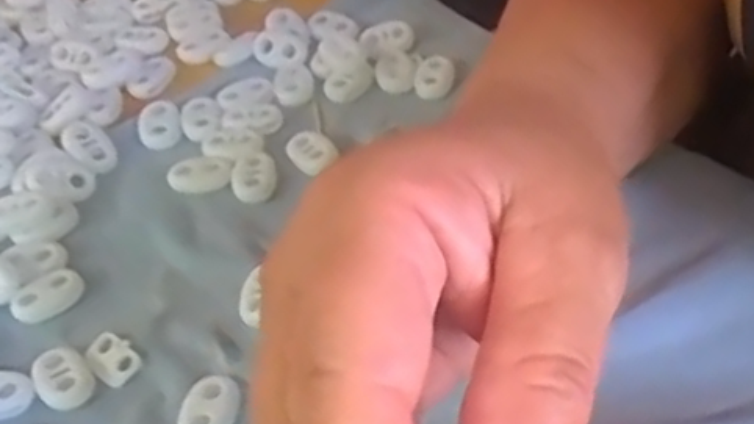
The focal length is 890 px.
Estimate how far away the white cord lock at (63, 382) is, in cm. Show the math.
Edges: (31, 378), (95, 378)
Physical size ≈ 1.9 cm
Apparent size = 95 − 31 = 64 px
Depth = focal length × physical size / apparent size = 890 × 1.9 / 64 = 26.4 cm
